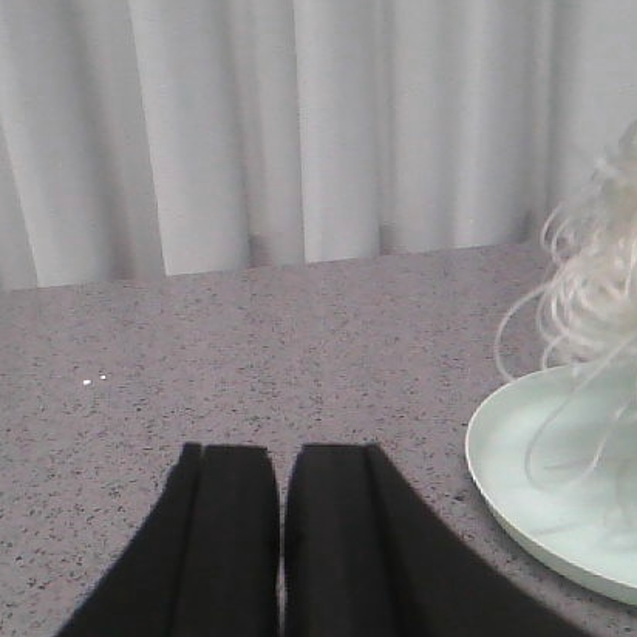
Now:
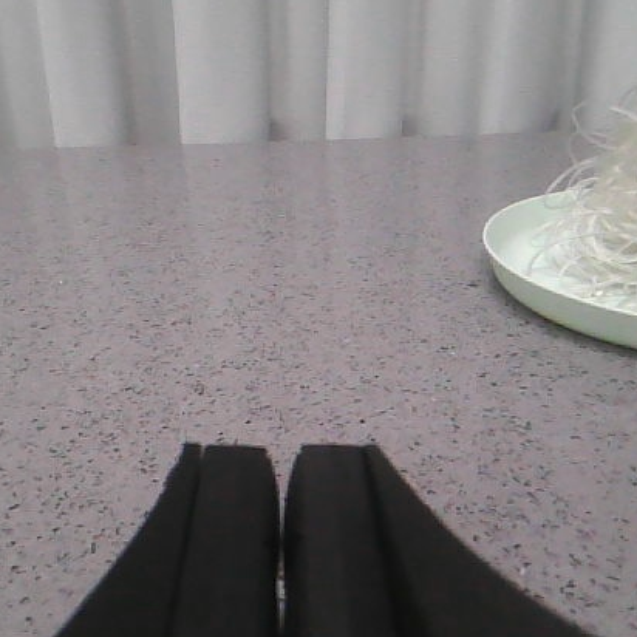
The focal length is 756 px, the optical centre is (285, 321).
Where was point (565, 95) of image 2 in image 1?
[536, 196]
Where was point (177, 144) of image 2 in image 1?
[161, 275]
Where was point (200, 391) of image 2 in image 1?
out of view
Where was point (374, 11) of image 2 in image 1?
[344, 141]
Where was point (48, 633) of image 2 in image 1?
out of view
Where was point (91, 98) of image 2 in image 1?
[72, 238]
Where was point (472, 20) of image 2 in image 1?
[440, 140]
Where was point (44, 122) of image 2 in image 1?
[26, 260]
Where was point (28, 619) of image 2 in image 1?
out of view
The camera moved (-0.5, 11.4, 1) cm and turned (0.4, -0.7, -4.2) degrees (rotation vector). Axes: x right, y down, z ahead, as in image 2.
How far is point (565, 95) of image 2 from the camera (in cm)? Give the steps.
Match in image 1: (536, 196)
Lens distortion: small
Corrected for the turn = (536, 196) rotated by (-0.4, 0.7, 4.2) degrees = (554, 220)
Shift in y = 220 − 95 = 125 px
Pixels from centre = 220 − 321 = -101 px
Depth = (focal length × move down − pixels from centre × move ahead) / shift = (756 × 11.4 − (-101) × 1) / 125 = (8618.4 − (-101)) / 125 = 8719.4 / 125 = 69.8 cm
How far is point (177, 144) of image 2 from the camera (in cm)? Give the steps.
Match in image 1: (161, 275)
Lens distortion: small
Corrected for the turn = (161, 275) rotated by (-0.4, 0.7, 4.2) degrees = (174, 272)
Shift in y = 272 − 144 = 128 px
Pixels from centre = 272 − 321 = -49 px
Depth = (focal length × move down − pixels from centre × move ahead) / shift = (756 × 11.4 − (-49) × 1) / 128 = (8618.4 − (-49)) / 128 = 8667.4 / 128 = 67.7 cm
